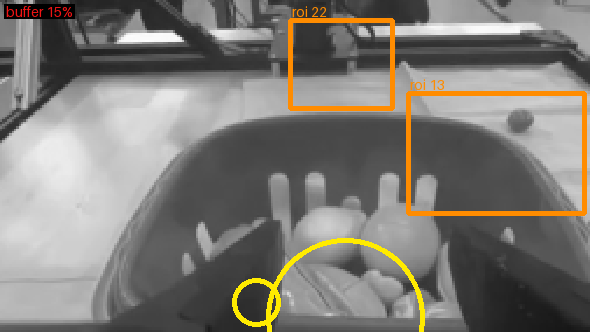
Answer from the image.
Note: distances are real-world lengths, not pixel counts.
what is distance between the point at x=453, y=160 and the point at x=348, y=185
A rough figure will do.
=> Best guess: 73 millimeters.
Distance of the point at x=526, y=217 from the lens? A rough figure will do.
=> Maybe 230 millimeters.
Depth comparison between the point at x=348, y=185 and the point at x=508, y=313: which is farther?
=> I'd go with the point at x=348, y=185.
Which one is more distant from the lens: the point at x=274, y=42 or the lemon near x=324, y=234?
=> The point at x=274, y=42 is more distant.
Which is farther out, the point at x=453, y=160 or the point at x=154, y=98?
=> The more distant is the point at x=154, y=98.
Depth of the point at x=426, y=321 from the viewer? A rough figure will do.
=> Close to 142 millimeters.
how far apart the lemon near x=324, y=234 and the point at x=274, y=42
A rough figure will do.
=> approx 413 millimeters
